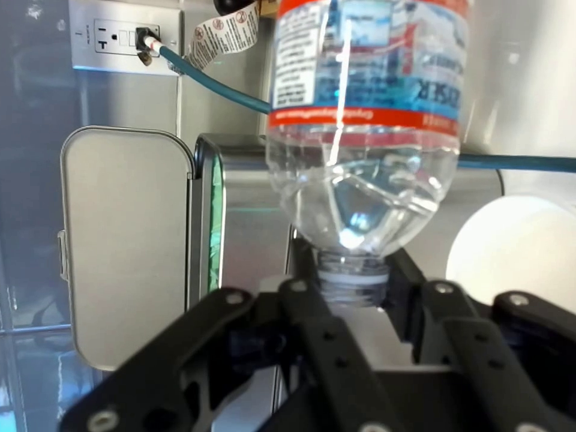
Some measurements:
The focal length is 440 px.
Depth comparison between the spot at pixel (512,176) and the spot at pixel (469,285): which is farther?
spot at pixel (512,176)
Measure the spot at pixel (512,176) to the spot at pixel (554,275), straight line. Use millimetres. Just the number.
167
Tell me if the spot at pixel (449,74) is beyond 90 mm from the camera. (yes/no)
Yes.
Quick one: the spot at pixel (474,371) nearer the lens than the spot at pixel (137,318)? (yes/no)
Yes.
